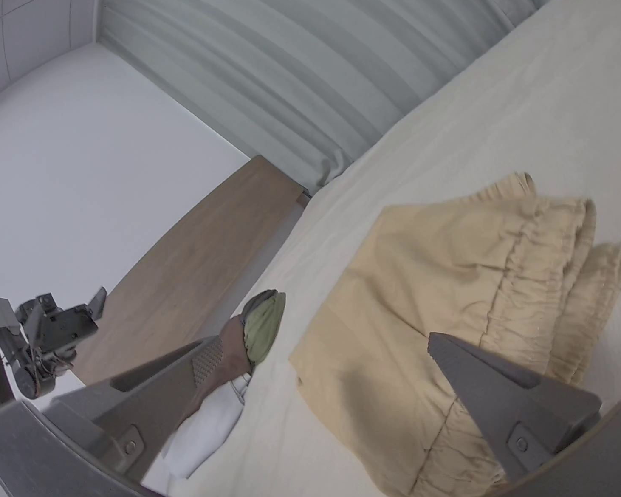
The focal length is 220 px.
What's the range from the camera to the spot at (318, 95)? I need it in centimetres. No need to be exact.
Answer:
95 centimetres.
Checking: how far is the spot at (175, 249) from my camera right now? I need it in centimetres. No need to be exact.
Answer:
93 centimetres.
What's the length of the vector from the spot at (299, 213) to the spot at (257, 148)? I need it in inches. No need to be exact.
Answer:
19 inches.
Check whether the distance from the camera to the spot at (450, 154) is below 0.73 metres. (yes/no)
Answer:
Yes.
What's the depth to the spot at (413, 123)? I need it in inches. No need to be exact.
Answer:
25 inches.
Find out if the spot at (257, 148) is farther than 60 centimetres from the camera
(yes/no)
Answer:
Yes.
